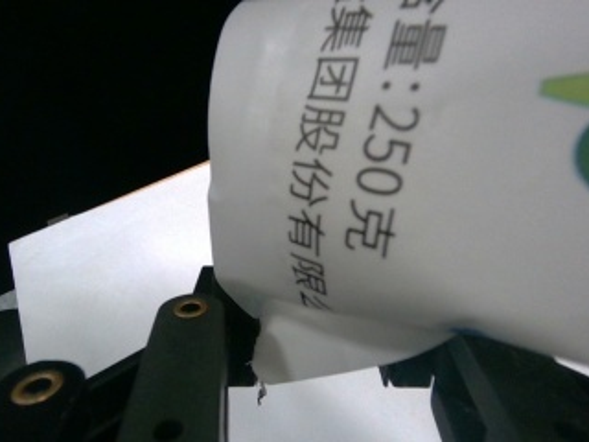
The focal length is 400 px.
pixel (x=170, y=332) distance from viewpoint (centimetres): 6.5
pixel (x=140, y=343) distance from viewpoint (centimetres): 22.9
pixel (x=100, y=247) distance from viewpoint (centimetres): 31.3
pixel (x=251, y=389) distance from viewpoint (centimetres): 19.7
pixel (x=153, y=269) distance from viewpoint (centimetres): 28.3
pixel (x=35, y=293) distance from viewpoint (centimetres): 27.8
